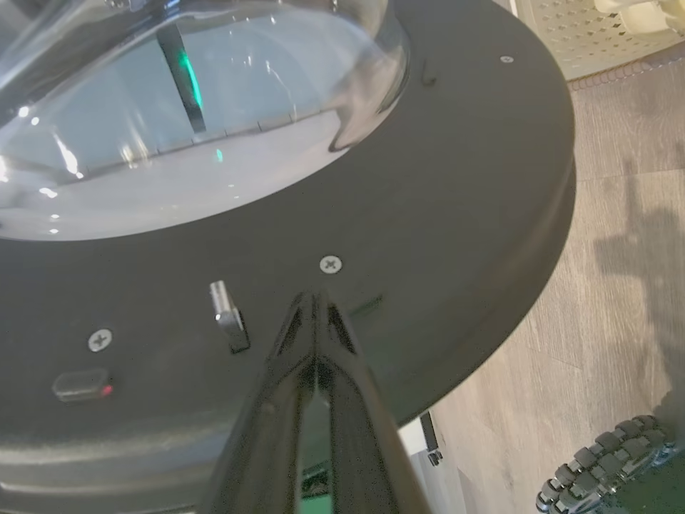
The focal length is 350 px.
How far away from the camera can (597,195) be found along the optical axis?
49.2 cm

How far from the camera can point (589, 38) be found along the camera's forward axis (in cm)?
37.0

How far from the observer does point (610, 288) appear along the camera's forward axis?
50.8cm

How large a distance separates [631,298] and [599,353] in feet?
0.382

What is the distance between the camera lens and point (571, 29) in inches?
14.87

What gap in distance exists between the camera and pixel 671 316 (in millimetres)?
440

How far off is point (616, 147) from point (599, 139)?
0.083ft

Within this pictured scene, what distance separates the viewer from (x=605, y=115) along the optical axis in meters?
0.455

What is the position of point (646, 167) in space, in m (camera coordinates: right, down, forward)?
(0.363, -0.107, 0.425)

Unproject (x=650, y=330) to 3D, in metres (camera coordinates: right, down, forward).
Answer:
(0.405, 0.097, 0.471)

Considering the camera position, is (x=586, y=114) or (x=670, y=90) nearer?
(x=670, y=90)

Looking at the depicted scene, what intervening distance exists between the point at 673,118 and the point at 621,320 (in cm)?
26.9

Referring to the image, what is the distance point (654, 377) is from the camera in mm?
480

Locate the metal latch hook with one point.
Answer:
(225, 315)

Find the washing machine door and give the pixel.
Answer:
(434, 214)

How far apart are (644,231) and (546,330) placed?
26.3 cm

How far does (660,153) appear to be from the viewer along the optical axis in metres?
0.407

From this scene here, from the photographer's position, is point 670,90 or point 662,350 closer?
point 670,90
